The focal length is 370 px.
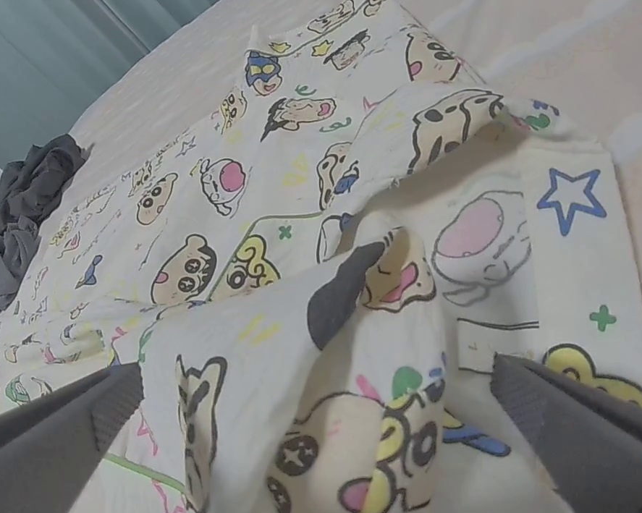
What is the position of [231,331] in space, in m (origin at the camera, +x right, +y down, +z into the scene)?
(-0.023, 0.020, 0.098)

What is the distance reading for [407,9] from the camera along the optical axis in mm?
245

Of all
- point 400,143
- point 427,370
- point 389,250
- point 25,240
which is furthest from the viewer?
point 25,240

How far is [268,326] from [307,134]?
0.566 ft

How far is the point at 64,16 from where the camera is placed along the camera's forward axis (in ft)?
4.21

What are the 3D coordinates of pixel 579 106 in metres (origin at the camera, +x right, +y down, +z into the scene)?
(0.108, -0.057, 0.128)

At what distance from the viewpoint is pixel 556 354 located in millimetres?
102

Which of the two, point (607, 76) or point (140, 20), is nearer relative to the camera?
point (607, 76)

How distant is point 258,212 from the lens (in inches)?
8.75

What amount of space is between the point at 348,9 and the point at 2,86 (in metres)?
2.31

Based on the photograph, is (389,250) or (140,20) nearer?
(389,250)

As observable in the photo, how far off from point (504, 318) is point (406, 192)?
0.07 metres

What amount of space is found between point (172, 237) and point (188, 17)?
159.5cm

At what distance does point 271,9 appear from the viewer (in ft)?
1.74

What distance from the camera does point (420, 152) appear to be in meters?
0.14

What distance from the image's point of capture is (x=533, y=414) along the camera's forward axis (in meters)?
0.08

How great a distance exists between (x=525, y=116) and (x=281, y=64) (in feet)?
0.82

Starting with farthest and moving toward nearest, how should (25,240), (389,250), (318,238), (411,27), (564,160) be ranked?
(25,240) → (411,27) → (318,238) → (564,160) → (389,250)

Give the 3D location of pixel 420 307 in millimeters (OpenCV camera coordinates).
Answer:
(22, 12, 84)

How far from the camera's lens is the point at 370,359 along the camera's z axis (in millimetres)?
81

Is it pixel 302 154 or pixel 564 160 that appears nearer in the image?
pixel 564 160

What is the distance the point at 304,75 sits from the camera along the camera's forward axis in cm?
27.9
